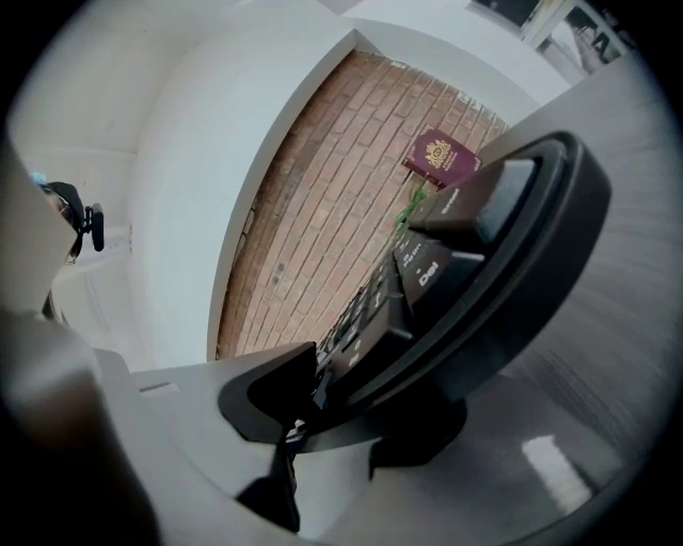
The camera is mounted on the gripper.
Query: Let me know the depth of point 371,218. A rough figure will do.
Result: approximately 56 centimetres
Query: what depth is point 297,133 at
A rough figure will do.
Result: approximately 53 centimetres
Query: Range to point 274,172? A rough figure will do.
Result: approximately 58 centimetres
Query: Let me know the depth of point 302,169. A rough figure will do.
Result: approximately 56 centimetres
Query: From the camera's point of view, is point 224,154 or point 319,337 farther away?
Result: point 319,337
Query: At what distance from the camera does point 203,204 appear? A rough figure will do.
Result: approximately 52 centimetres
